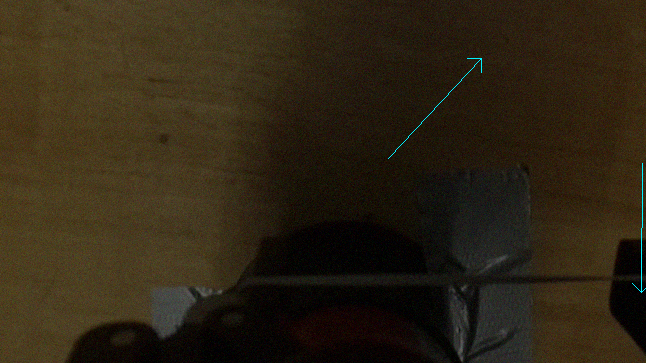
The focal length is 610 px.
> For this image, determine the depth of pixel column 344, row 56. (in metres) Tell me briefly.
0.247 meters, roughly.
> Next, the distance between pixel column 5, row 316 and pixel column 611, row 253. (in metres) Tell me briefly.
I get 0.257 meters.
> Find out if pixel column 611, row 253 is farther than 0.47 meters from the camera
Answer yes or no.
No.
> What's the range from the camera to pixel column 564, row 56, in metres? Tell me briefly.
Its depth is about 0.246 meters.
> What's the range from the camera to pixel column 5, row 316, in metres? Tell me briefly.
Maybe 0.261 meters.
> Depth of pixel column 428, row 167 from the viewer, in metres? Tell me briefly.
Around 0.252 meters.
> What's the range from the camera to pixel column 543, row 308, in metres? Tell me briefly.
Around 0.260 meters.
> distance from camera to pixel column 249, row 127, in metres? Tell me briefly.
Its depth is about 0.250 meters.
